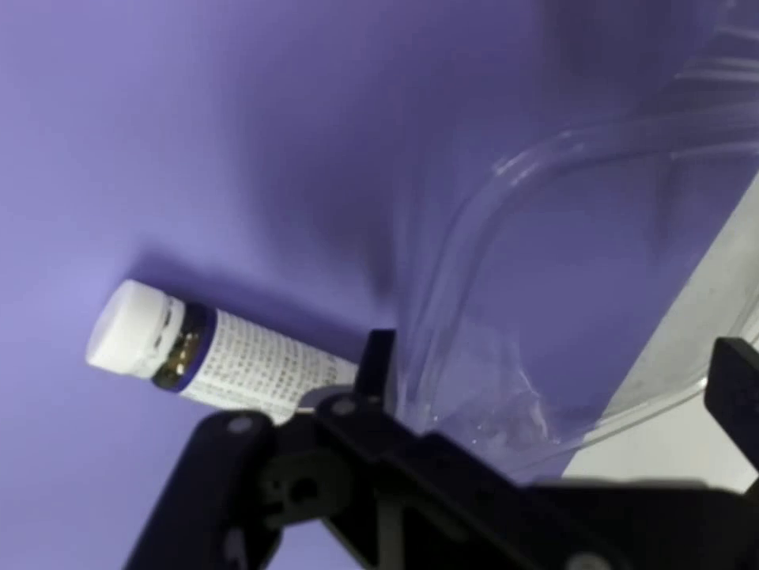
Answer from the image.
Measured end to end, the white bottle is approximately 54 millimetres.
